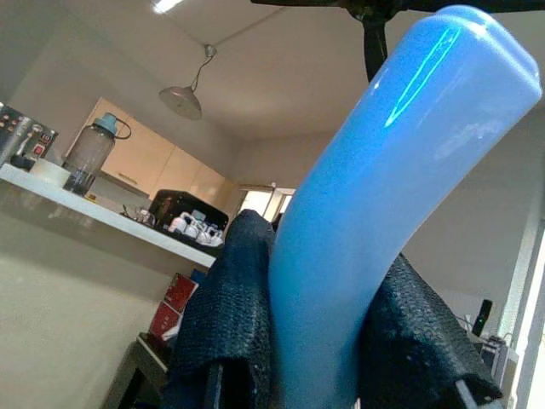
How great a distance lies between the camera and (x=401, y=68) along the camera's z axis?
0.199 ft

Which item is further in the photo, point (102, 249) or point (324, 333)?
point (102, 249)

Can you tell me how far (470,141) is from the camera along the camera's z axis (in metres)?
0.060

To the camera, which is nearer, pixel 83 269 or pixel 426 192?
pixel 426 192

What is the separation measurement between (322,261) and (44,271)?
1045 millimetres

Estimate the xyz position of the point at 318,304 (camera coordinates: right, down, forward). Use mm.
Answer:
(8, 19, 62)

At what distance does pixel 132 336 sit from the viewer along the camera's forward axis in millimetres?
1055

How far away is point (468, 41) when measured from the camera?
0.189ft

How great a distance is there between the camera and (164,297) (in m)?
1.100

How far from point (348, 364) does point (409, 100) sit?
0.162 ft

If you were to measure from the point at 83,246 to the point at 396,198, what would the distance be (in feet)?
3.441

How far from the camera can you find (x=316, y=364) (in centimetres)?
6.4

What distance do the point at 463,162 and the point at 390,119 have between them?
1.5 centimetres

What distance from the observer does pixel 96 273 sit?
97.5 centimetres

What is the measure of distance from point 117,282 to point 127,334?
0.553ft

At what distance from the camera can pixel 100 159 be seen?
101.9 centimetres

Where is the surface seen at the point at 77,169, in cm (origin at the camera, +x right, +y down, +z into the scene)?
(-54.2, -8.5, 96.3)

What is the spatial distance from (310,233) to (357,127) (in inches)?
0.80

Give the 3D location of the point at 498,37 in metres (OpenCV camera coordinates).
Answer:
(0.037, -0.027, 0.057)

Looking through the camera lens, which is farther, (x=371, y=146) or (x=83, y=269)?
(x=83, y=269)

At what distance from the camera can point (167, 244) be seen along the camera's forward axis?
0.953 meters
